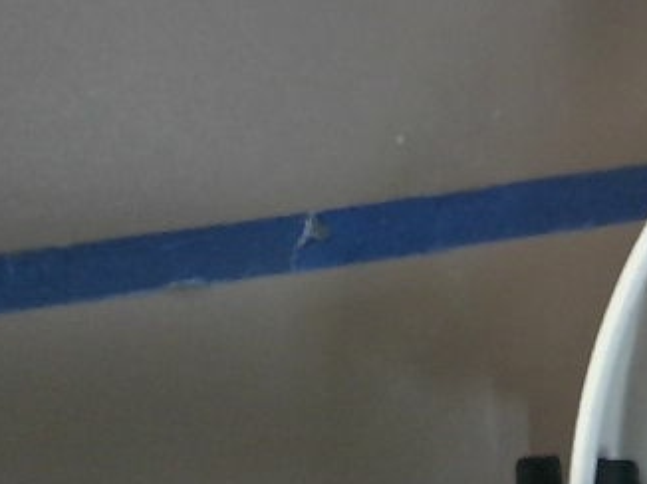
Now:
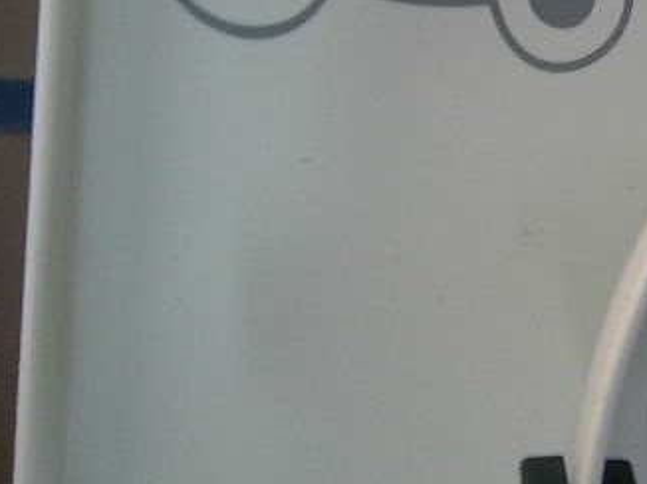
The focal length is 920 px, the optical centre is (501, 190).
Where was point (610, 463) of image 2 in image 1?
on the gripper
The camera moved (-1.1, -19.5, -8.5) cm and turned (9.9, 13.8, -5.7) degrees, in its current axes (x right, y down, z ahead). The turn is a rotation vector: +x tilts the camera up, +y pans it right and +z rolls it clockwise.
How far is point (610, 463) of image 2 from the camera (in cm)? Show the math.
Same point in image 1: it moves with the camera, so can't triangulate
Depth by eye: about 15.5 cm
